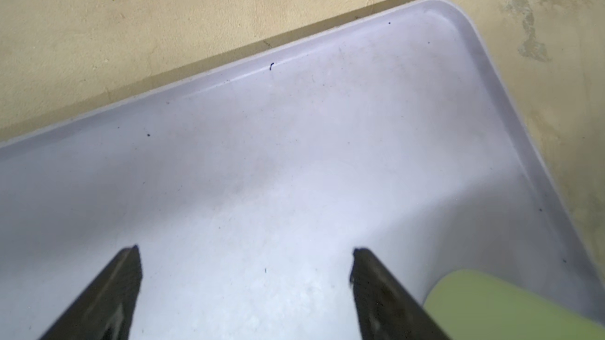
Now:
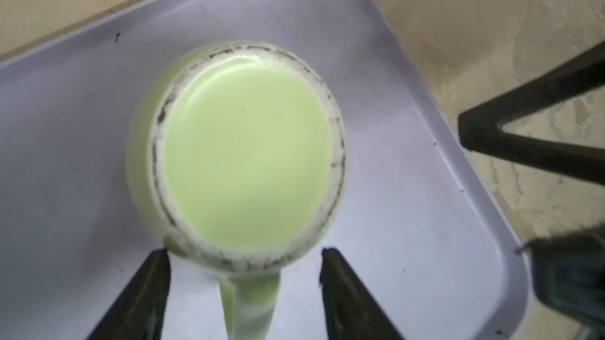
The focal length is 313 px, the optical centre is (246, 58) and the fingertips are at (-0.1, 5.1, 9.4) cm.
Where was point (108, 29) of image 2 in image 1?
[266, 59]
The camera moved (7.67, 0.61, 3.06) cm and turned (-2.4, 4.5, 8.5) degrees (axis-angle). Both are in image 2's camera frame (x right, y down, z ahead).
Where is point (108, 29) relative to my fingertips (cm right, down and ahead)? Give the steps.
Same point in image 1: (266, 59)
Lens distortion: small
With the camera's turn undone = (266, 59) rotated by (2.4, -4.5, -8.5) degrees = (240, 45)
Shift in x = 240 - 108 = 132 px
Pixels from centre = 240 - 246 = -6 px
Depth = (focal length * move right - pixels from centre * move ahead) / shift = (313 * 7.67 - (-6) * 3.06) / 132 = (2400.71 - (-18.36)) / 132 = 2419.07 / 132 = 18.3 cm
Right of the camera ~ -8.0 cm
Down from the camera ~ -1.5 cm
From the fingertips = (right, down, depth) - fingertips = (-8.0, -1.5, 18.3) - (-0.1, 5.1, 9.4) = (-7.9, -6.6, 8.9) cm
Between the fingers? no
